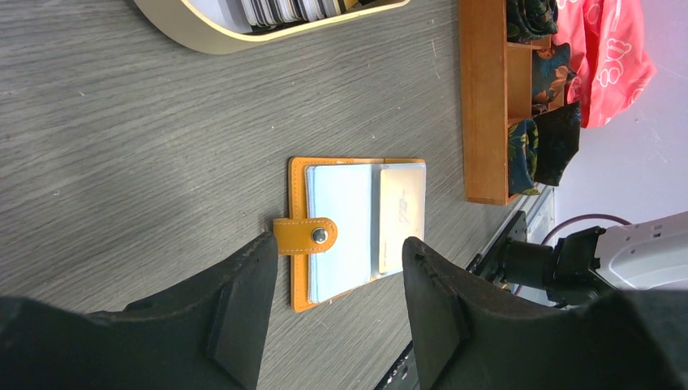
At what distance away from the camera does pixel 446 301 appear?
0.082 m

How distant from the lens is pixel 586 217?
2.248 feet

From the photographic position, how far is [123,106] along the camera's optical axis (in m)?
0.157

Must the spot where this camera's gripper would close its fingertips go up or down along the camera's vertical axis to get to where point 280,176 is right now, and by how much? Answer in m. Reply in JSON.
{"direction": "up", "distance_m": 0.031}

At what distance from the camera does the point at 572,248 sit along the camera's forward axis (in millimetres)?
444

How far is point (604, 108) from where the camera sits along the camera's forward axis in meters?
0.531

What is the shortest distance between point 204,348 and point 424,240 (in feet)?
1.027

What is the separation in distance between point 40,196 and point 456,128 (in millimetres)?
362

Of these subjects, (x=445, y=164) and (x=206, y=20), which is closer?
(x=206, y=20)

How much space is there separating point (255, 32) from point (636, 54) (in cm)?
56.3

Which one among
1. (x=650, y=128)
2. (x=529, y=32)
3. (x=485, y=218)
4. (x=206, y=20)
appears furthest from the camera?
(x=650, y=128)

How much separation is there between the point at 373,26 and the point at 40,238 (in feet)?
0.821

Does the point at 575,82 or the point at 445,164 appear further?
the point at 575,82

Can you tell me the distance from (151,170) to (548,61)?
452mm

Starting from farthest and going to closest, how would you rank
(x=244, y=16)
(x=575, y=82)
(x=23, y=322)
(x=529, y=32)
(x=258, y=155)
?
(x=575, y=82), (x=529, y=32), (x=258, y=155), (x=244, y=16), (x=23, y=322)

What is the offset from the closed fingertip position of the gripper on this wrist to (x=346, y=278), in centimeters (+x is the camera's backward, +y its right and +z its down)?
(-11.0, 0.4, 4.2)

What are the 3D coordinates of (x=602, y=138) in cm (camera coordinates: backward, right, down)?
(-63.6, 47.4, -10.8)

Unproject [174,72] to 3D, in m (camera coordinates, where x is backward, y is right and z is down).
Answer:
(-0.171, -0.083, -0.061)

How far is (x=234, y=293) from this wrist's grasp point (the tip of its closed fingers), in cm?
6.5

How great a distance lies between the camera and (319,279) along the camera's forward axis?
24.0 cm

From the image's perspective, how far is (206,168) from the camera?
0.187m

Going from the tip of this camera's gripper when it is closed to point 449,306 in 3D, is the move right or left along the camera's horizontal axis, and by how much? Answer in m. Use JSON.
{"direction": "right", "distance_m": 0.027}

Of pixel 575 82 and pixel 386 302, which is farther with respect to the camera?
pixel 575 82

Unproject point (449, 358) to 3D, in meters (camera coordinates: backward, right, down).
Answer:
(-0.080, 0.024, 0.037)

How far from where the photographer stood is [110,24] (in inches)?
5.91

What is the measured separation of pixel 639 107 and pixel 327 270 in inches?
25.11

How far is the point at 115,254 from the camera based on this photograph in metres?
0.159
